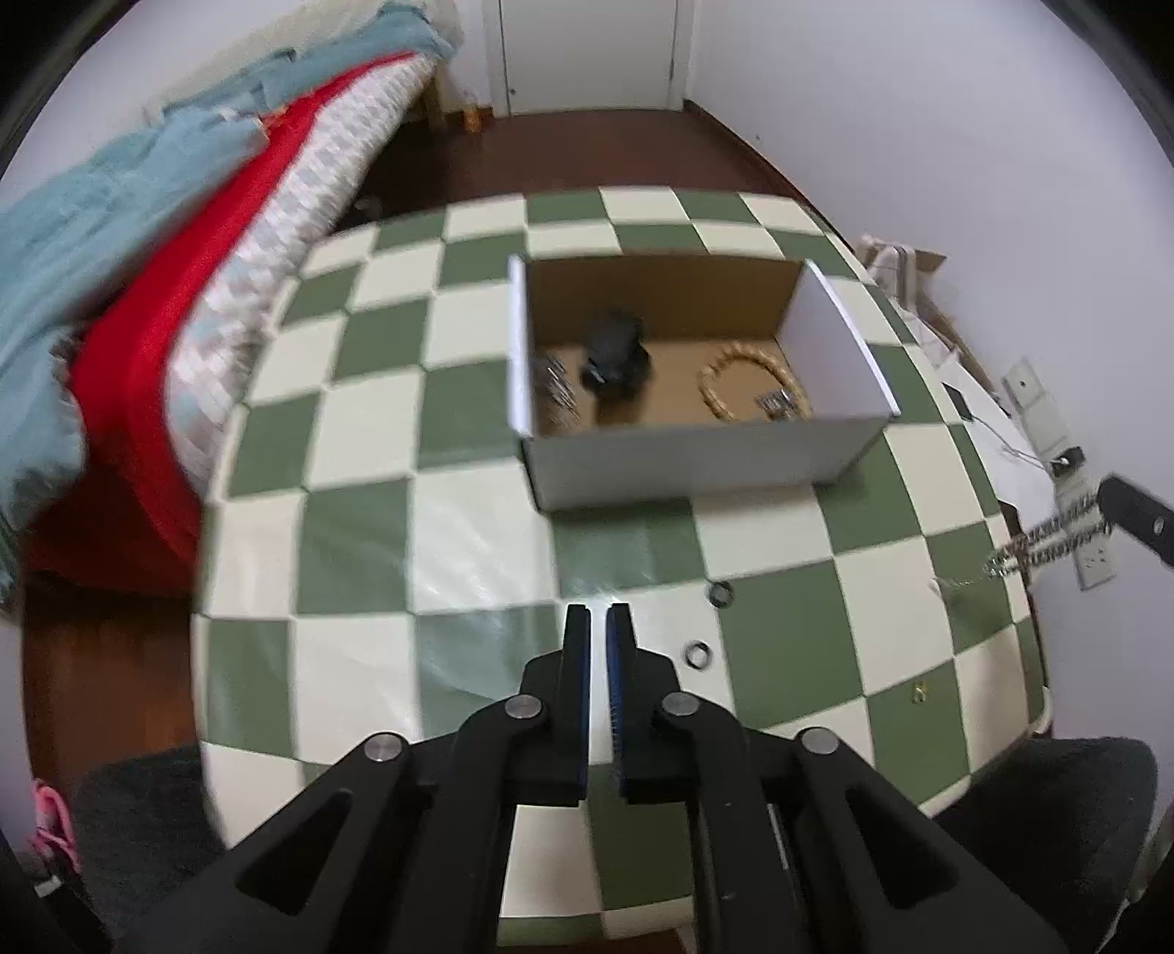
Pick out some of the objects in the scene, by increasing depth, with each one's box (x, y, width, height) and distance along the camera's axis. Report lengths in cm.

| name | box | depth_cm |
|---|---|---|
| white cardboard box | [507, 254, 393, 257] | 18.3 |
| black ring | [682, 641, 31, 30] | 20.3 |
| black ring | [707, 580, 27, 28] | 21.5 |
| beaded bracelet | [699, 343, 112, 78] | 27.3 |

